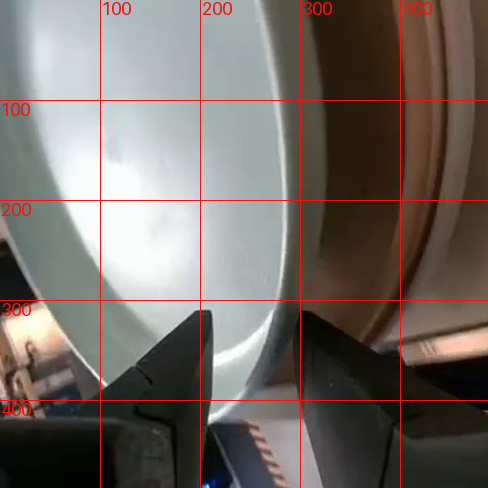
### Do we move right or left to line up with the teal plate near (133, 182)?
Left

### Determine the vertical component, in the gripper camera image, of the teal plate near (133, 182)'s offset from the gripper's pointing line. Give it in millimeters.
Up 21 mm

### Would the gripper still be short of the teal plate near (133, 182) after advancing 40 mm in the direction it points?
Yes

